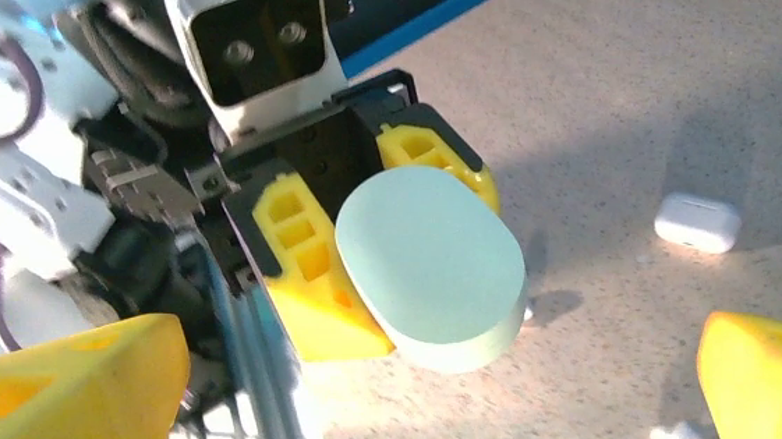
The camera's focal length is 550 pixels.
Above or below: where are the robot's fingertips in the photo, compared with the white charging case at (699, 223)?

The robot's fingertips appear below the white charging case at (699, 223) in the photo.

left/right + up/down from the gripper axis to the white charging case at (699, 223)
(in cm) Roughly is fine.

Shift 20 cm to the right and 17 cm down.

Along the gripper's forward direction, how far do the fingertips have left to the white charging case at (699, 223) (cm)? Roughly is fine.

28 cm or so.

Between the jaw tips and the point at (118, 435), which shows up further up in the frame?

In the frame, the jaw tips appear further up.

